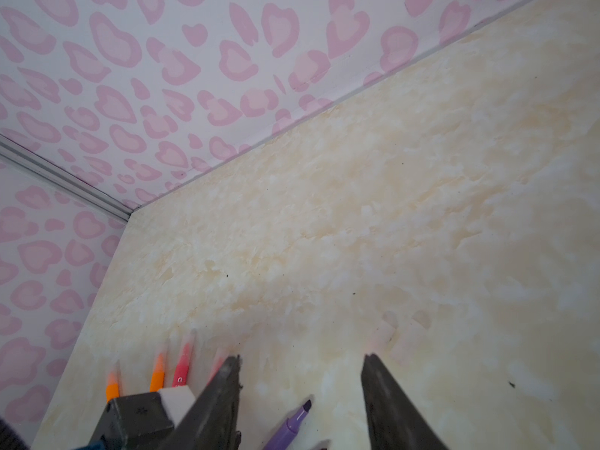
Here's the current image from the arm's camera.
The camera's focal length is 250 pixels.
### If the camera focused exactly on the red pen at [187, 342], would the purple pen at [287, 432] be blurred because it lies in front of the focus or behind the focus?
1. in front of the focus
2. behind the focus
1

### If a depth cutoff kept only the closer of the red pen at [187, 342] and the purple pen at [287, 432], would the red pen at [187, 342] be kept?
1. no
2. yes
1

### Would lifting the red pen at [187, 342] straight up in the picture leave it on the left side of the image?
1. yes
2. no
1

### Would choosing the purple pen at [287, 432] be an error if the request was for whichever of the purple pen at [287, 432] and the orange pen at [159, 361] is further right in the image?
1. no
2. yes
1

### Rotate this image 180 degrees: would the purple pen at [287, 432] then appear lower than the red pen at [187, 342]?
1. no
2. yes
1

### To shift a digital zoom from framing the orange pen at [159, 361] to framing the purple pen at [287, 432], which horizontal direction must the view pan in the image, right or left?
1. right
2. left
1

